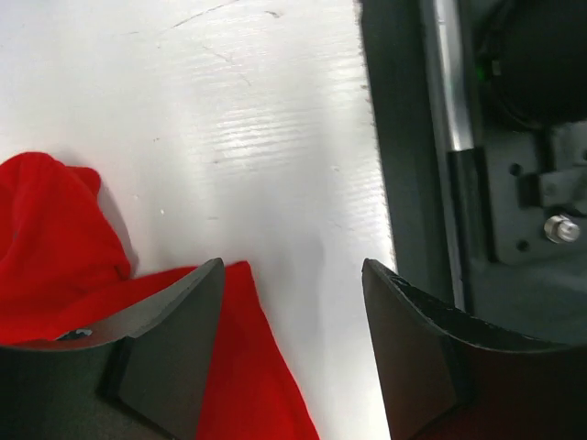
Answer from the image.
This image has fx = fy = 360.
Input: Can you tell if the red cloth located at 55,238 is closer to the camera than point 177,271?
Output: Yes.
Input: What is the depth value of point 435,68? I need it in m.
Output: Approx. 0.181 m.
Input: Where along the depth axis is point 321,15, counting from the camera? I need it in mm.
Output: Approx. 171 mm.
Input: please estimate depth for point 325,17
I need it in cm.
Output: Approx. 17.2 cm.
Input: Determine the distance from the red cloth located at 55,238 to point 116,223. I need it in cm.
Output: Approx. 2.8 cm.
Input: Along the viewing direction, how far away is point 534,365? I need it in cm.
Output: Approx. 4.4 cm.
